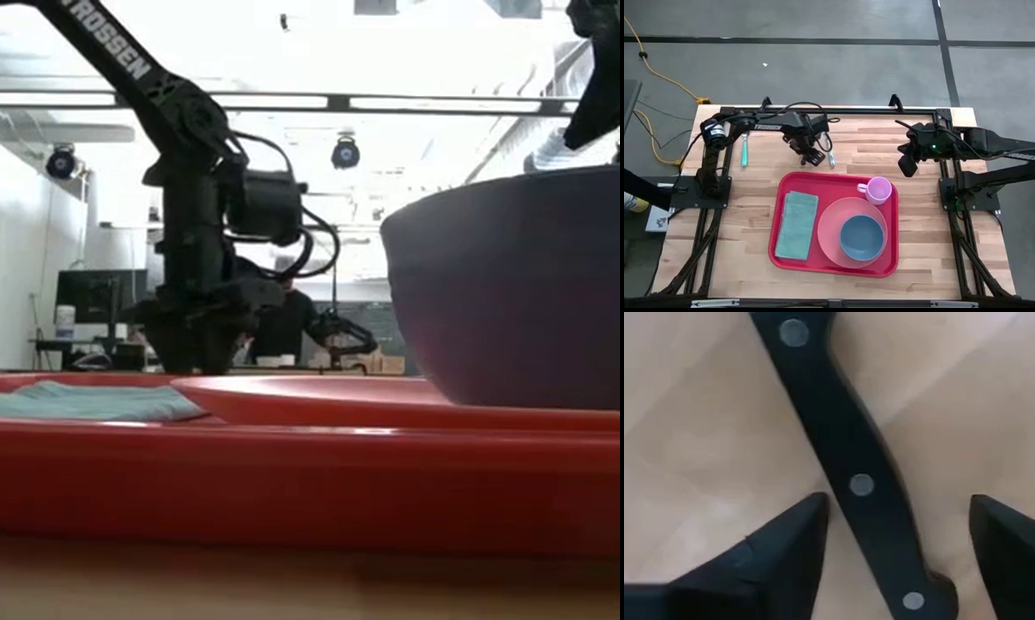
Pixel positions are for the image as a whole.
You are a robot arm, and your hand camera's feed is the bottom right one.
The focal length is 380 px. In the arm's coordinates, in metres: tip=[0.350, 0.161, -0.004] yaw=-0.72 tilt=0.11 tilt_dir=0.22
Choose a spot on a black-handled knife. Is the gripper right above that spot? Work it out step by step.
Black-handled knife: pixel (845, 436)
Spot straight below the gripper: (903, 514)
Offset right in the image ≈ -0.016 m
Offset up in the image ≈ 0.027 m
Image right, in the arm's axes = (cos(yaw), sin(yaw)) = (cos(-0.72), sin(-0.72)) = (0.752, -0.659)
Image up, in the arm's axes = (-sin(yaw), cos(yaw)) = (0.659, 0.752)
Move = offset right · image right + offset up · image up = -0.016 · (0.752, -0.659) + 0.027 · (0.659, 0.752) = (0.006, 0.031) m
New position = tip + move = (0.350, 0.161) + (0.006, 0.031) = (0.356, 0.192) m
Distance to move = √(0.006² + 0.031²) = 0.032 m
Lined up (within 0.02 m)? 0.032 ≥ 0.02, so no
